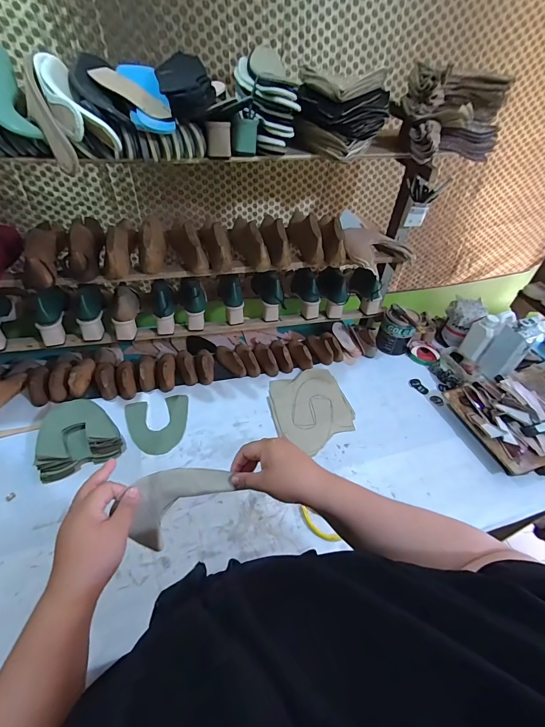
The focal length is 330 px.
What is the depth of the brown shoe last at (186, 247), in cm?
86.4
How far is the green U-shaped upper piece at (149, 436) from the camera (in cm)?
85.9
